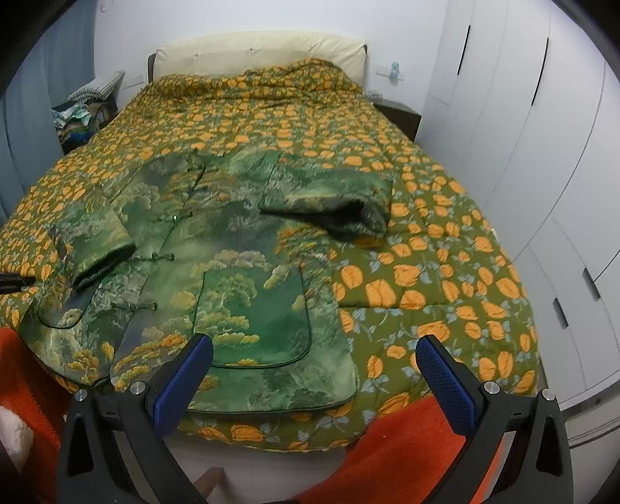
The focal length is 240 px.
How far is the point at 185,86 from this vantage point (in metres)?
0.999

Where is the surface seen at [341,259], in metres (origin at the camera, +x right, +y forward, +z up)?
(0.040, 0.349, 0.008)

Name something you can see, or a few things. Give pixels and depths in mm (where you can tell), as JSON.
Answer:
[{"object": "orange-red blanket", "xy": [388, 446]}, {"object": "green landscape-print jacket", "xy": [233, 248], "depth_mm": 307}]

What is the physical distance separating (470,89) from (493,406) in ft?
6.675

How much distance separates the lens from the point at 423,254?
1.239 feet

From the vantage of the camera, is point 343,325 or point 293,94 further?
point 293,94

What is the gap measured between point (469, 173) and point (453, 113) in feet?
1.793

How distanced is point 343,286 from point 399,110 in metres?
1.770

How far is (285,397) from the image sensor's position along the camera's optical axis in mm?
197

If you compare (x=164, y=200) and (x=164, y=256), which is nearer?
(x=164, y=256)

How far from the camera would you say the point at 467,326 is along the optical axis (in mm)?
288

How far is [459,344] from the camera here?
10.51 inches

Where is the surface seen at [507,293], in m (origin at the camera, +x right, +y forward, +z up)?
(0.365, 0.340, -0.053)

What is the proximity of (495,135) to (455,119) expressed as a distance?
0.460 metres

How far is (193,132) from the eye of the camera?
69.6 cm

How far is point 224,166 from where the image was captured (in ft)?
1.524

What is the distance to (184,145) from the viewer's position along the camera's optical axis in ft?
1.990

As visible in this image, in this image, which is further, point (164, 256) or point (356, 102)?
point (356, 102)
